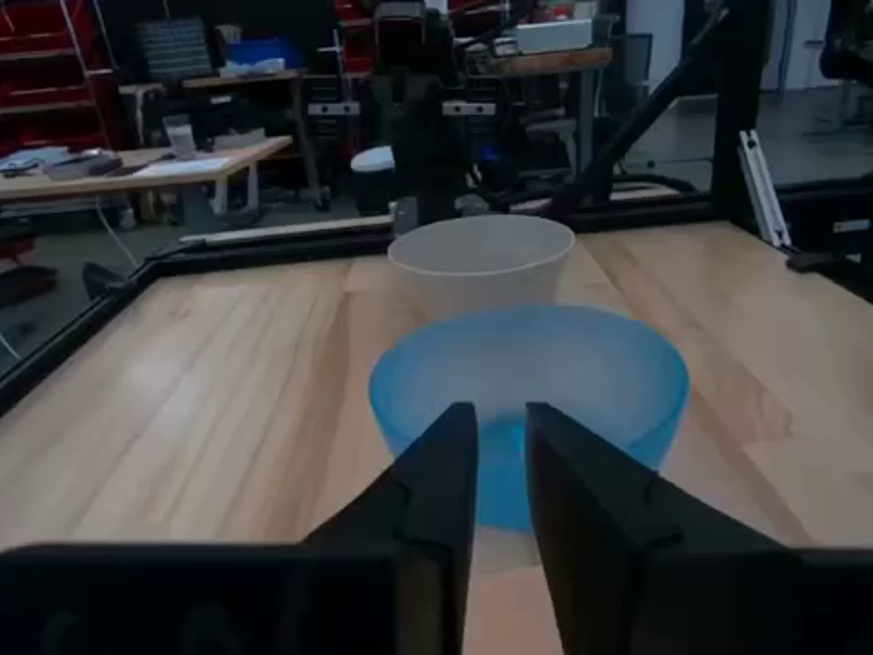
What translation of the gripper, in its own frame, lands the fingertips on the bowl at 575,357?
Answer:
Go 6.3 centimeters right, 8.5 centimeters down and 24.7 centimeters forward.
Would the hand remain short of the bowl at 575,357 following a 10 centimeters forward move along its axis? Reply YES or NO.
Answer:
YES
